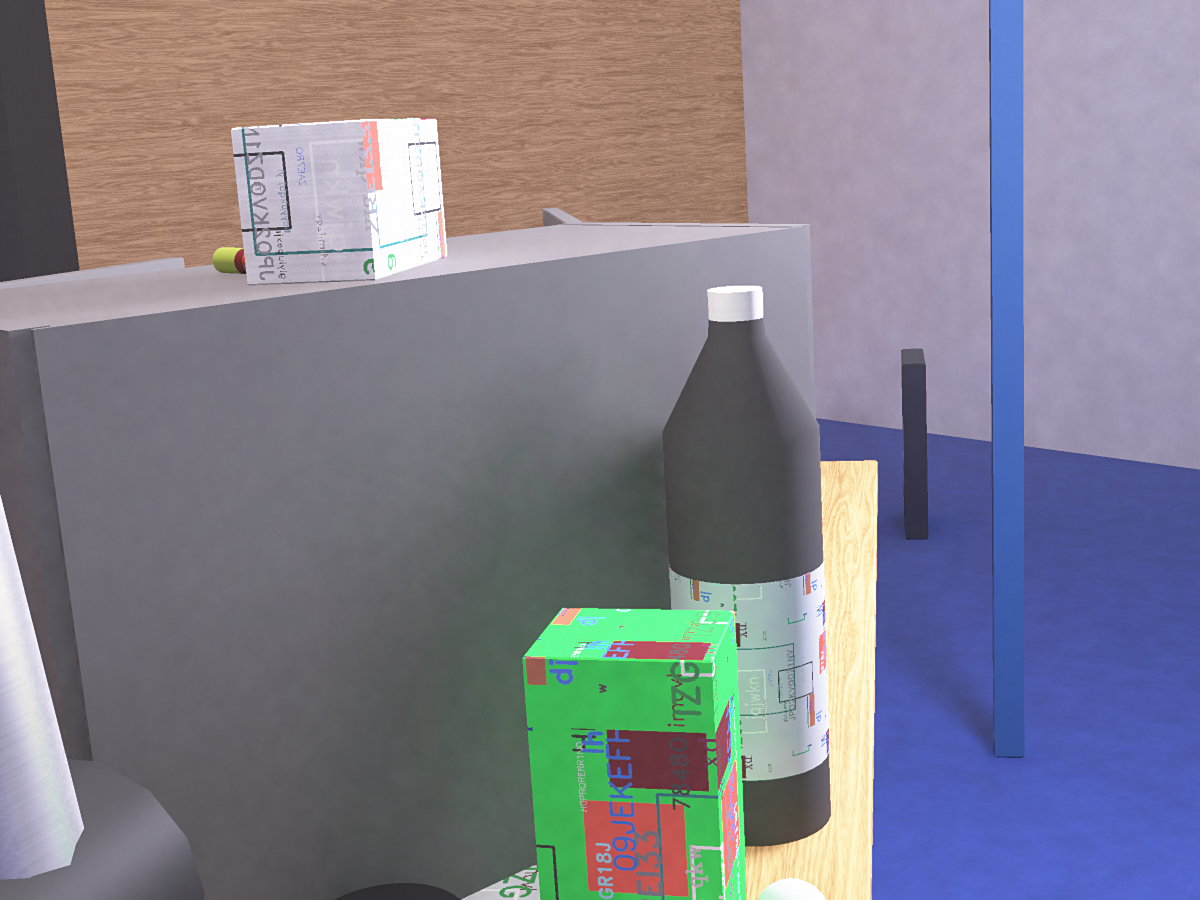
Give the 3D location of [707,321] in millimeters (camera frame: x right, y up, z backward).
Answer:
(63, 76, -891)

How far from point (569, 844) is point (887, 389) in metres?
4.40

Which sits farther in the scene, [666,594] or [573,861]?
[666,594]

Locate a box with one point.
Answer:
[339, 199]

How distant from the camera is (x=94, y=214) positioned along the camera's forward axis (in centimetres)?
375.1

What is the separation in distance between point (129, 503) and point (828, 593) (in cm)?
76.0

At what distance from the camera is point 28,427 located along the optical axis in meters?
0.63

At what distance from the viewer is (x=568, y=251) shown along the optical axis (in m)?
0.86

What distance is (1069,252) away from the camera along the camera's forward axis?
14.354 ft

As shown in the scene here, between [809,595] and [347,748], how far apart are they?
10.43 inches

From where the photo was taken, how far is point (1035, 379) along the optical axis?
4.54 meters

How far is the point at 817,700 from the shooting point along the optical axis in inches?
33.65

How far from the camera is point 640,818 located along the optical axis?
67.5cm

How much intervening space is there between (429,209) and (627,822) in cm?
35.7

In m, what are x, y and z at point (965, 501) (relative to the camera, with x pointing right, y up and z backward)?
(0.969, -0.137, -4.008)

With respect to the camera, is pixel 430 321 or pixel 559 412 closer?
pixel 430 321

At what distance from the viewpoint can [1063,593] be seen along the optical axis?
321.4cm

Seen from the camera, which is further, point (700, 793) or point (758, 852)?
point (758, 852)
